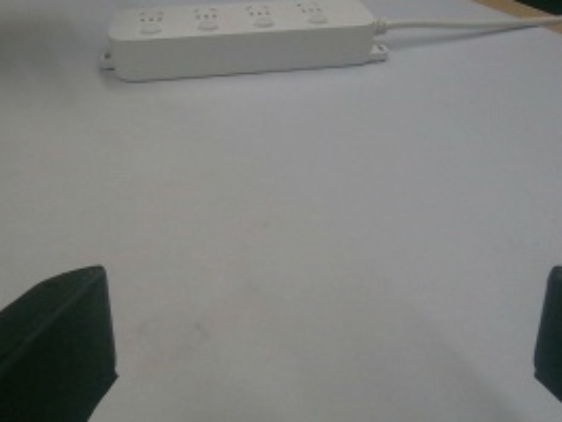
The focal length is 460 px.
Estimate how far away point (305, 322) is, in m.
0.19
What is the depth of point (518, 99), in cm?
33.3
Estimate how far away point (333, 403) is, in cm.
16.7
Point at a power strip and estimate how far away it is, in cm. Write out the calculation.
Location: (188, 41)
Endpoints: (110, 46), (376, 30)
Size in pixels = sqrt((376 - 110)^2 + (46 - 30)^2) = 266 px
Physical size ≈ 19.6 cm
Distance = focal length * physical size / size in pixels = 460 * 19.6 / 266 = 33.9 cm
